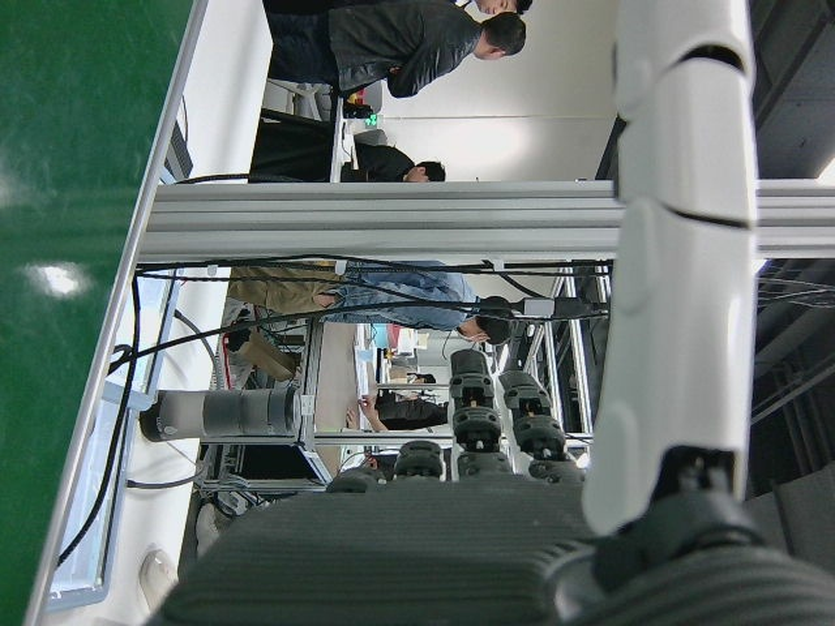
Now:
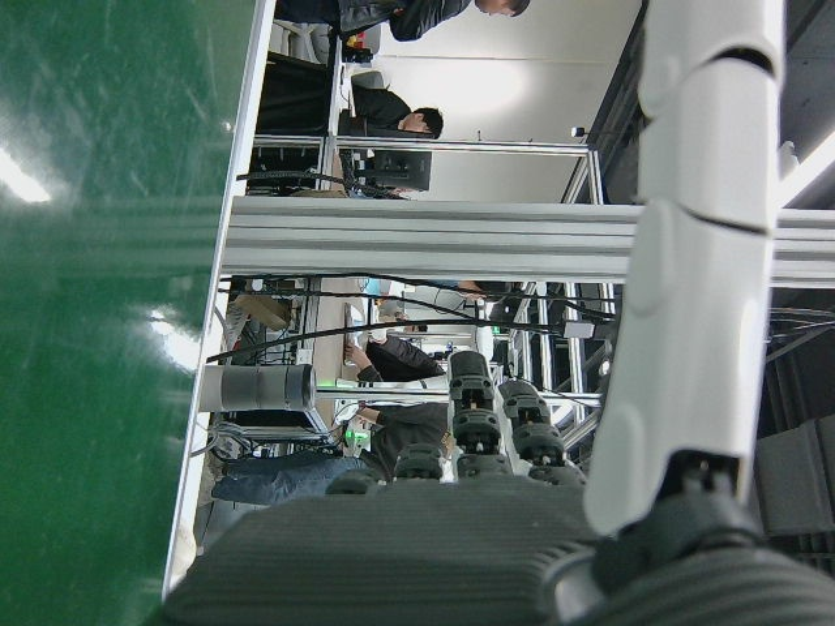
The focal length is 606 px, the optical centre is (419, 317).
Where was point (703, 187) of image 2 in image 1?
moved
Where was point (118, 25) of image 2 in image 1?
out of view
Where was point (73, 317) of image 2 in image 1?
out of view
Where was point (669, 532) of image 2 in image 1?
on the gripper
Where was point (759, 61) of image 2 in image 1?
on the gripper
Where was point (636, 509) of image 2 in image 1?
on the gripper
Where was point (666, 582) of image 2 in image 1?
on the gripper
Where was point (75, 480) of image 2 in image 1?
out of view
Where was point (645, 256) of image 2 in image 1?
on the gripper
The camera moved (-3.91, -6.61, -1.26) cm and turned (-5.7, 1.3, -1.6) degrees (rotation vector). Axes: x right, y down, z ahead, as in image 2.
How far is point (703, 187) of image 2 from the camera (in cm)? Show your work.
In image 1: it moved, so can't triangulate
Estimated depth ≈ 7.2 cm
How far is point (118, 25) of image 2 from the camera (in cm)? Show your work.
In image 1: out of view, so can't triangulate
Estimated depth ≈ 21.5 cm
